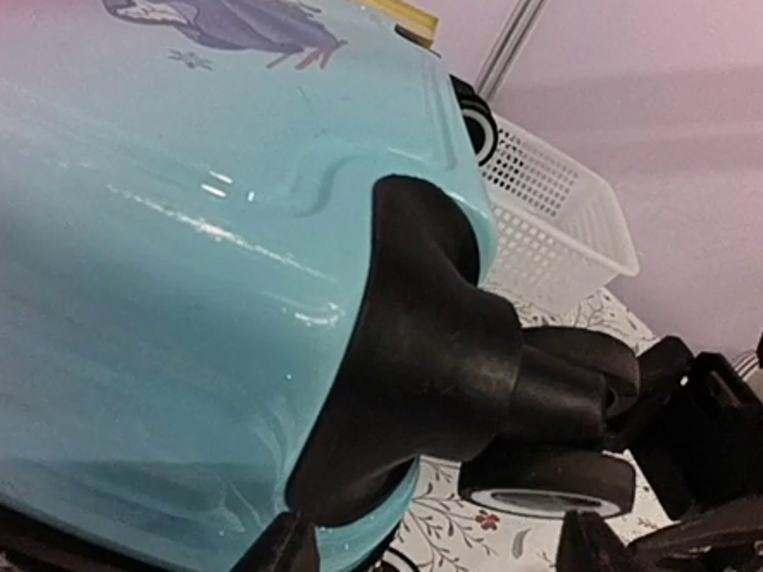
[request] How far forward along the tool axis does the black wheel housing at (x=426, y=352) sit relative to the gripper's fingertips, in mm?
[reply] 34
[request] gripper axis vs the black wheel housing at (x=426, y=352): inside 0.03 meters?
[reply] yes
